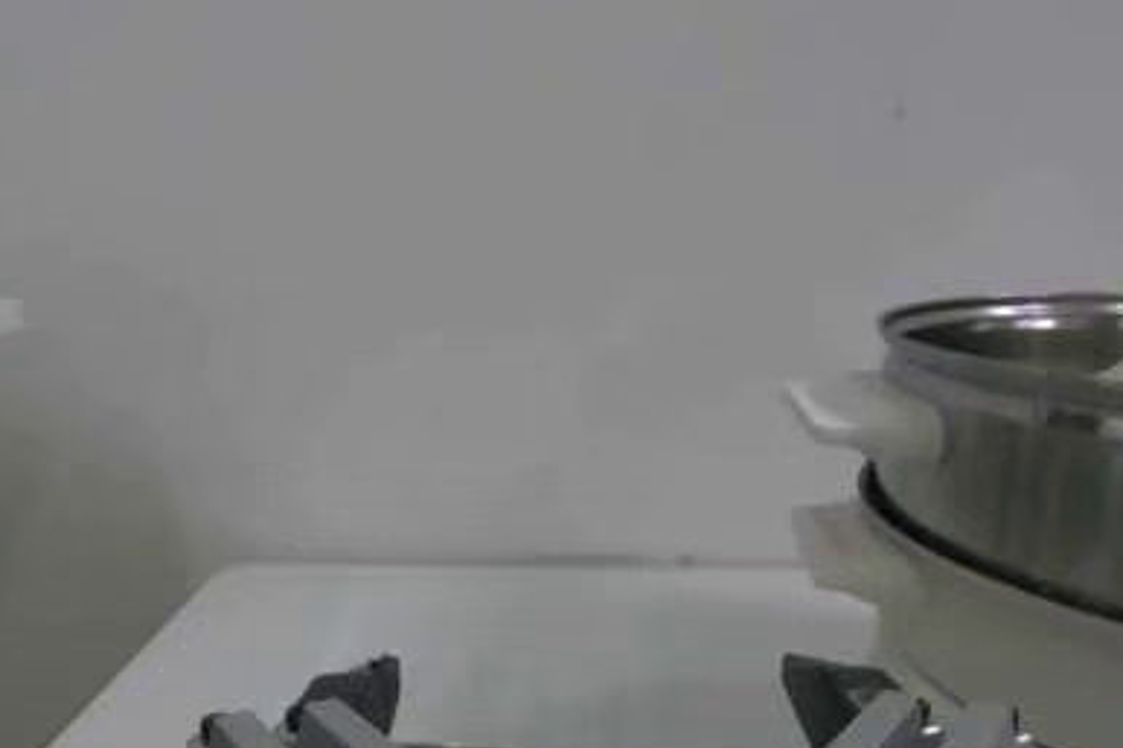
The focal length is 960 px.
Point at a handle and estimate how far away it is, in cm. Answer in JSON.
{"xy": [862, 414], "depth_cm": 35.7}
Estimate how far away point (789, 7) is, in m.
0.621
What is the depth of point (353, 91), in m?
0.651
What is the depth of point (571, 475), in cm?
71.0
